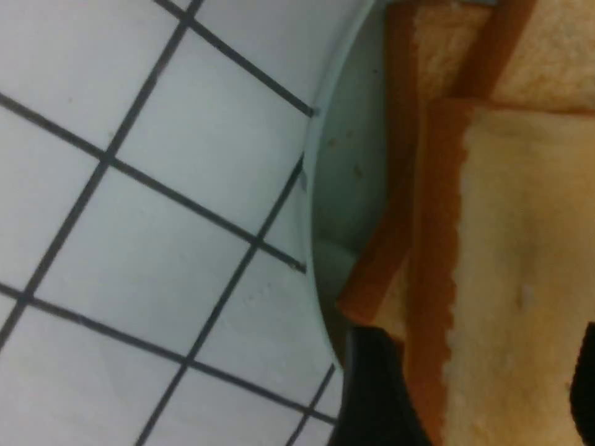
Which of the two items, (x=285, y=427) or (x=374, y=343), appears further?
(x=285, y=427)

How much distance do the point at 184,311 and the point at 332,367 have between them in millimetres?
59

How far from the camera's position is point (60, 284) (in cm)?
14.5

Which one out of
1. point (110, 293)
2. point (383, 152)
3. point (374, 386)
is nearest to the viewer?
point (374, 386)

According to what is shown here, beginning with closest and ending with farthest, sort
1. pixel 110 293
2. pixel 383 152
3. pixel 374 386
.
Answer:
pixel 374 386 → pixel 110 293 → pixel 383 152

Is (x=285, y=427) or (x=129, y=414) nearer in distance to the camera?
(x=129, y=414)

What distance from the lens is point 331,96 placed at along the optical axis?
16.9 centimetres

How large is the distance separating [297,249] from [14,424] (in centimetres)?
9.3

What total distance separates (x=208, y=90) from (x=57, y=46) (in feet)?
0.129

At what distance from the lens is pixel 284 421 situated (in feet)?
0.616

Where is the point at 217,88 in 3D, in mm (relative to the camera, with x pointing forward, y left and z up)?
(155, 22, 37)

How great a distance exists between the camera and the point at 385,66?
172mm

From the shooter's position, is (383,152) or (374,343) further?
(383,152)

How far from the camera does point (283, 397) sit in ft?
0.609

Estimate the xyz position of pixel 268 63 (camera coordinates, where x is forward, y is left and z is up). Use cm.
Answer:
(16.0, 0.8, 4.6)

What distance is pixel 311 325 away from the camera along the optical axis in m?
0.185

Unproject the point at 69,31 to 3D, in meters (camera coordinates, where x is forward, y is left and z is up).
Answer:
(0.135, 0.055, 0.047)

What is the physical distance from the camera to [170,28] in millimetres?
146

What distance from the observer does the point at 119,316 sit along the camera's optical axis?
0.154 metres

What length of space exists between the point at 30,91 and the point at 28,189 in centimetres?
2.4

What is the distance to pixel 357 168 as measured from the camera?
0.176m

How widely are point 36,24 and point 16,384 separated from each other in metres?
0.092

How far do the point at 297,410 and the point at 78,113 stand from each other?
0.118 metres
